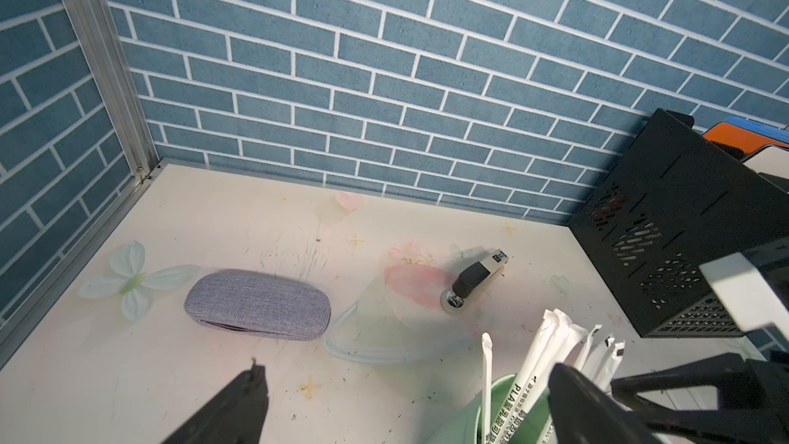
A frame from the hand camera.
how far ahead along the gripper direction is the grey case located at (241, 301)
approx. 0.202 meters
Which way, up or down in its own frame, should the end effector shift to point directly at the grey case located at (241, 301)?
down
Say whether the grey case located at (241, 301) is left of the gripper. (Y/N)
Y
